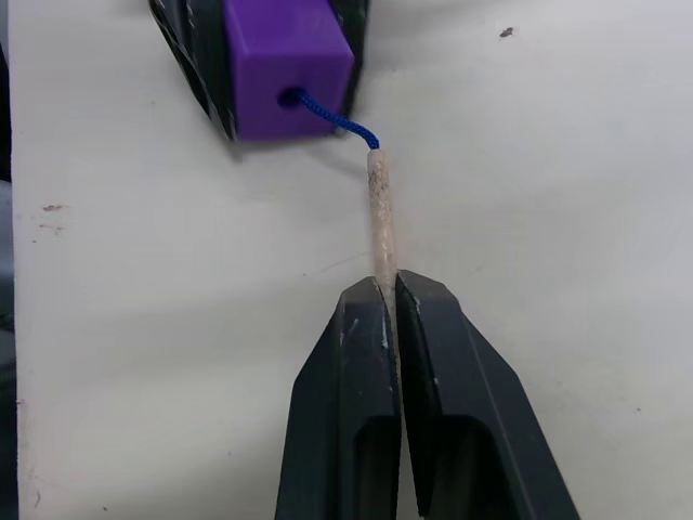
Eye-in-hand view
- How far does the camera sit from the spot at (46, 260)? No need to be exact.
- Looks like 103 mm.
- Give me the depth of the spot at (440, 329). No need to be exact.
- Depth: 72 mm.
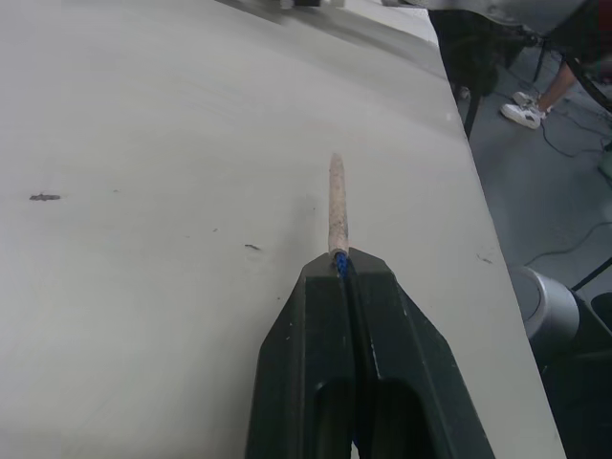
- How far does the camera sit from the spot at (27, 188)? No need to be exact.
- Looks like 115 mm.
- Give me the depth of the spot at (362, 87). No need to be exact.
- Depth: 230 mm.
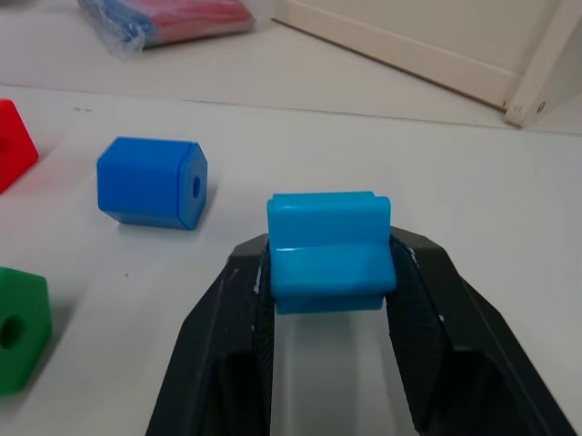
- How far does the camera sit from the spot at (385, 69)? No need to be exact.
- Looks like 308 mm.
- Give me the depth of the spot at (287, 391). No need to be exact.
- Depth: 96 mm.
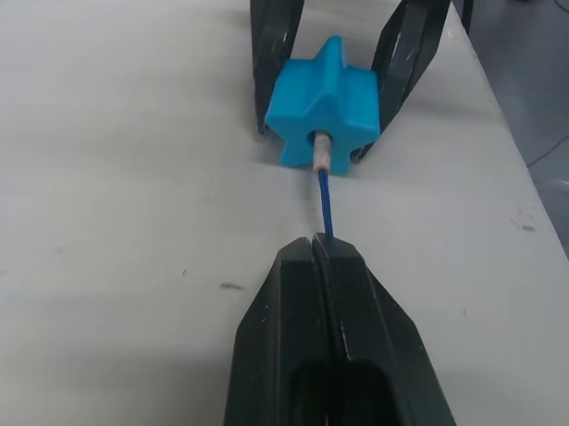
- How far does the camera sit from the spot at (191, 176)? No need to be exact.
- Looks like 117 mm.
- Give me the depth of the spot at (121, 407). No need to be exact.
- Depth: 79 mm.
